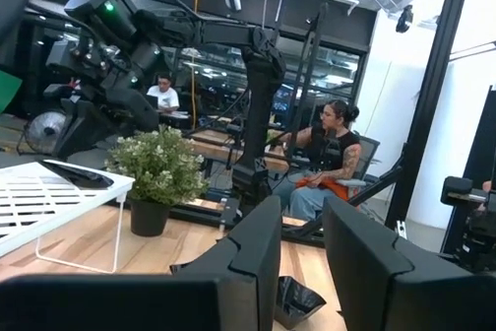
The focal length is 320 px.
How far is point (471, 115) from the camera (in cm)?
319.6
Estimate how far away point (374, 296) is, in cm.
6.6
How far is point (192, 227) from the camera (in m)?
0.727
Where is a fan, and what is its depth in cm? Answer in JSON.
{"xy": [43, 128], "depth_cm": 341.6}
